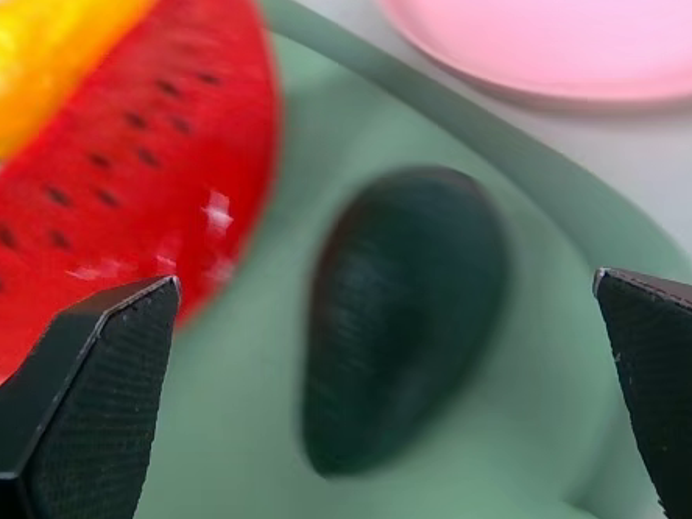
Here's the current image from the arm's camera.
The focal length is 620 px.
How much distance separates the camera from point (240, 326)? [m] -> The camera is 0.212 m from point (240, 326).
Estimate how far from the lens point (674, 404) is. [m] -> Somewhere near 0.080 m.
What's the range from the camera to point (477, 265)? [m] -> The depth is 0.160 m.
